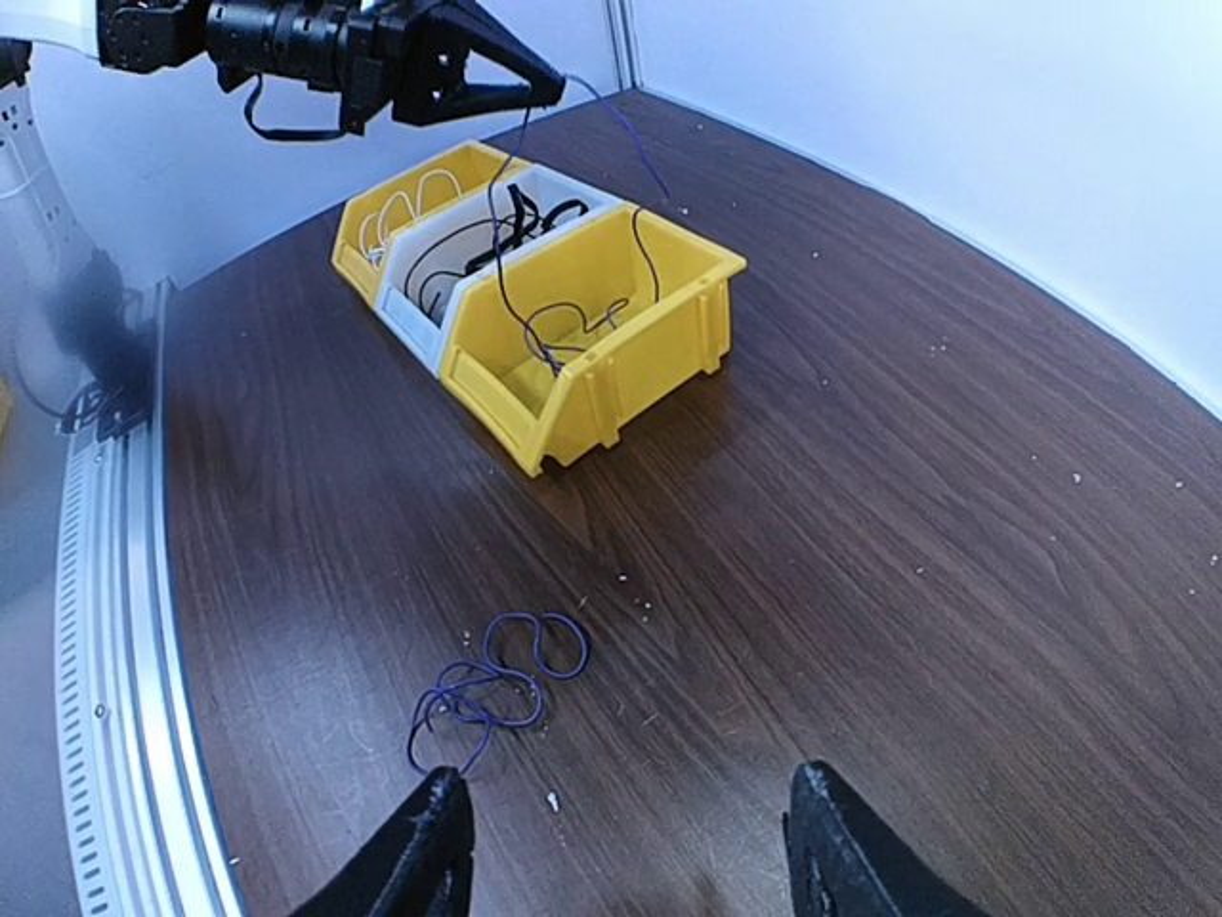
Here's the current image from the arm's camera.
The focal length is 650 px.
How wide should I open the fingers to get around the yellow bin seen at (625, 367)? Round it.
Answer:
Approximately 19 centimetres.
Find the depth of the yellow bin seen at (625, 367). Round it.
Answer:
37 centimetres from the camera.
